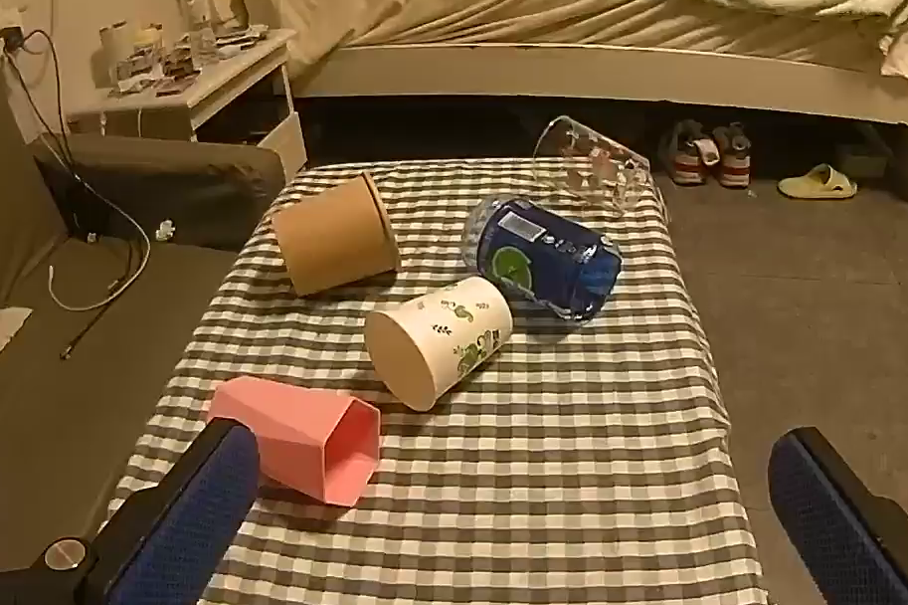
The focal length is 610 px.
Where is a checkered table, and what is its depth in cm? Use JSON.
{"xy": [518, 577], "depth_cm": 29.4}
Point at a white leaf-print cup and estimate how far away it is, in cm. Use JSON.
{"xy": [441, 338], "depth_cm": 36.9}
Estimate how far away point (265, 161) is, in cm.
89.2
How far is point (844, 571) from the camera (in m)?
0.076
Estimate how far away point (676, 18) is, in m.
1.365
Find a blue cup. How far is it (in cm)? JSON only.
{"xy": [543, 264], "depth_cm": 43.5}
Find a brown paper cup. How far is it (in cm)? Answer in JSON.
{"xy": [336, 234], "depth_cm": 45.7}
